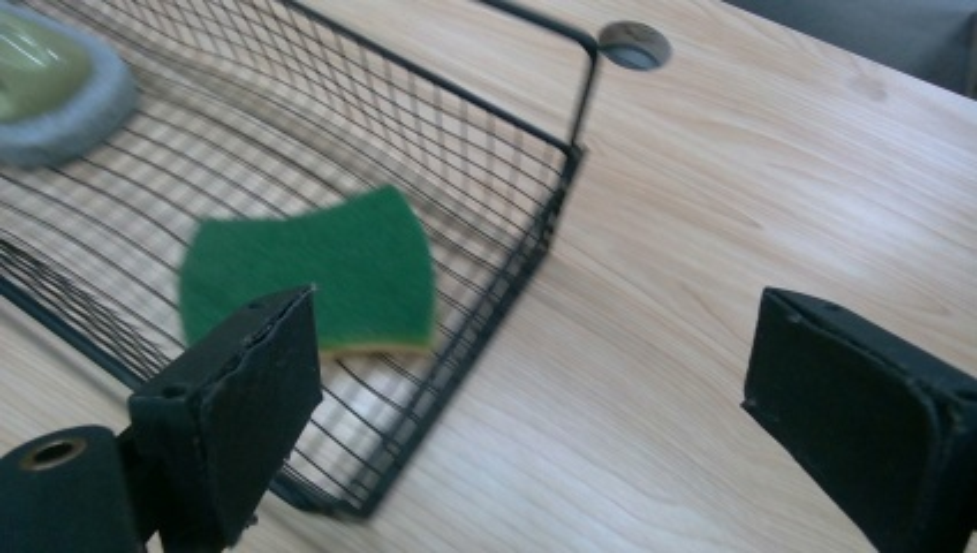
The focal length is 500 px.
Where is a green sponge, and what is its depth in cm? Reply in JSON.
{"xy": [351, 247], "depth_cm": 21.6}
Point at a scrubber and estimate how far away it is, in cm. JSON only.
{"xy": [65, 77], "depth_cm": 24.0}
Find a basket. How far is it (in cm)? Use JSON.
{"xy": [289, 118], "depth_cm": 27.5}
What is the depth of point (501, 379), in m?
0.22
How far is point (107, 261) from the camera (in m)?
0.23
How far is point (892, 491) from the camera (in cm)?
6.4
